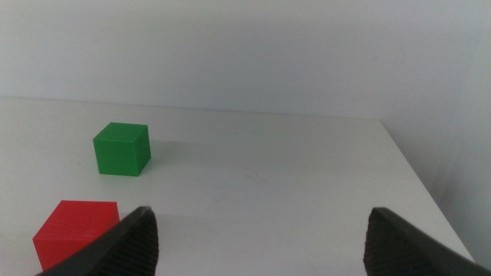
[request] If the red cube at pixel column 73, row 234 were put where the green cube at pixel column 121, row 149 is and the green cube at pixel column 121, row 149 where the red cube at pixel column 73, row 234 is, would the green cube at pixel column 121, row 149 be moving away from the camera?
Options: no | yes
[reply] no
[request] Which side of centre would the red cube at pixel column 73, row 234 appear on in a copy of this photo wrongly mirrored left-to-right once, left or right?
Options: left | right
[reply] right
[request] To move the green cube at pixel column 121, row 149 toward the frame edge it is already nearest, should the wrist yaw right or left?
Options: right | left
[reply] right
